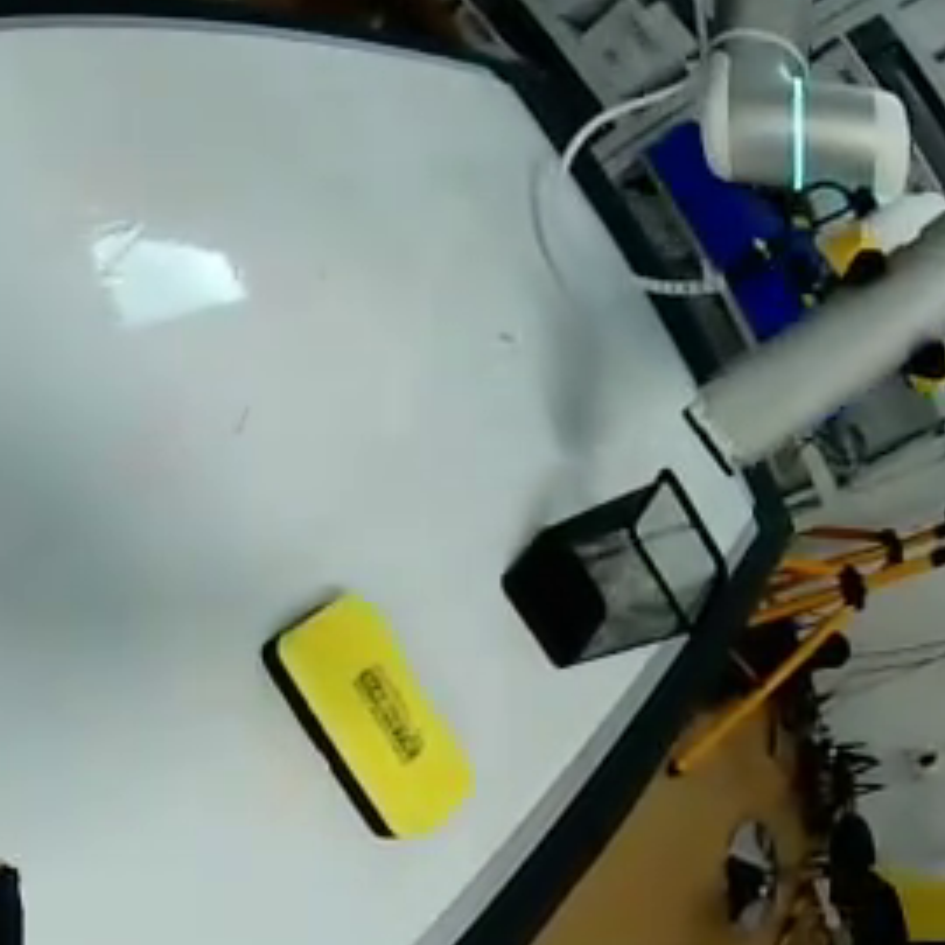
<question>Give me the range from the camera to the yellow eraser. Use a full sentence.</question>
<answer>The z-distance from the camera to the yellow eraser is 312 mm.</answer>
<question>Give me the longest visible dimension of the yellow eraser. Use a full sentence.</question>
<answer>In real life, the yellow eraser is about 109 mm long.</answer>
